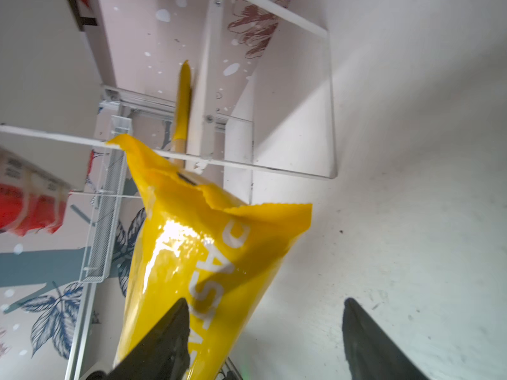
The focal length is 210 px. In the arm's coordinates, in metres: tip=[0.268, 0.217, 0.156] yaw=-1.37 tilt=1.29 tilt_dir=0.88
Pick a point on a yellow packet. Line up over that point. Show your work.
Yellow packet: pixel (213, 245)
Spot straight below the gripper: (263, 308)
Offset right in the image ≈ 0.009 m (as if seen from straight overhead; perspective puts the point's pixel left of the landing spot)
Offset up in the image ≈ 0.023 m
Image right, in the arm's axes = (cos(yaw), sin(yaw)) = (cos(-1.37), sin(-1.37)) = (0.199, -0.980)
Image up, in the arm's axes = (-sin(yaw), cos(yaw)) = (0.980, 0.199)
Move = offset right × image right + offset up × image up = 0.009 × (0.199, -0.980) + 0.023 × (0.980, 0.199) = (0.024, -0.004) m
New position = tip + move = (0.268, 0.217) + (0.024, -0.004) = (0.292, 0.213) m
Length of the move = √(0.024² + (-0.004)²) = 0.024 m
Already lined up (within 0.02 m)? 0.024 ≥ 0.02, so no
